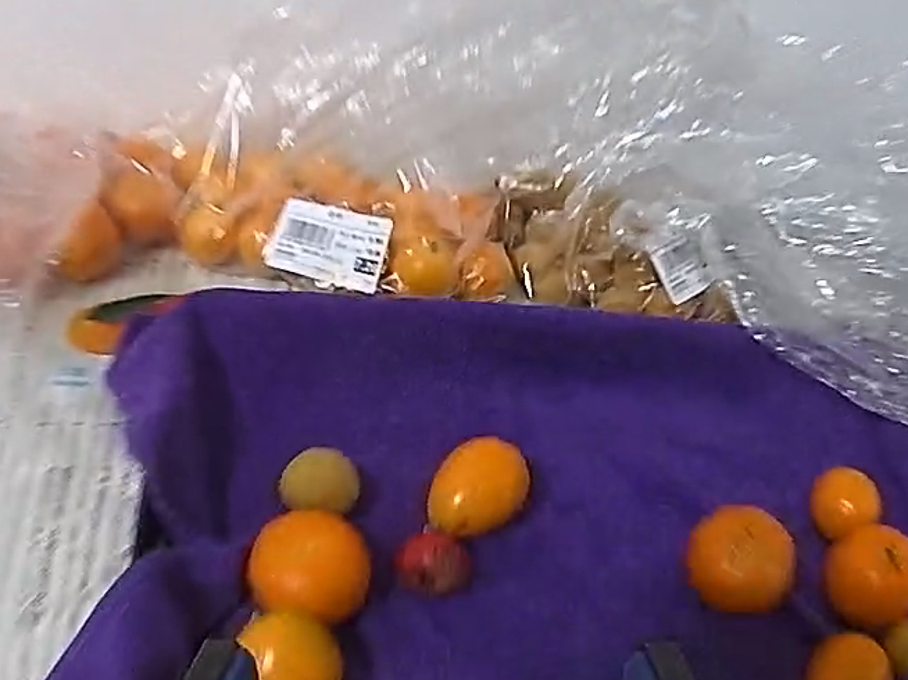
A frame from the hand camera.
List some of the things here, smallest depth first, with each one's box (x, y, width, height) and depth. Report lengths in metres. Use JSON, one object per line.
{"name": "orange fruit", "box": [246, 509, 125, 115], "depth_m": 0.267}
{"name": "red round fruit", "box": [396, 530, 76, 65], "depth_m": 0.286}
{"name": "orange fruit", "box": [686, 505, 110, 108], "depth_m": 0.295}
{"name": "orange fruit", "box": [426, 437, 104, 101], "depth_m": 0.307}
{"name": "orange fruit", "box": [809, 466, 73, 75], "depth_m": 0.327}
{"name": "orange fruit", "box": [54, 200, 68, 83], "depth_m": 0.385}
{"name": "orange fruit", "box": [389, 235, 68, 63], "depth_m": 0.395}
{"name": "orange fruit", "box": [178, 200, 61, 66], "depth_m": 0.404}
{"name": "orange fruit", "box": [101, 161, 77, 86], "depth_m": 0.408}
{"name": "orange fruit", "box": [460, 241, 55, 59], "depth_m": 0.412}

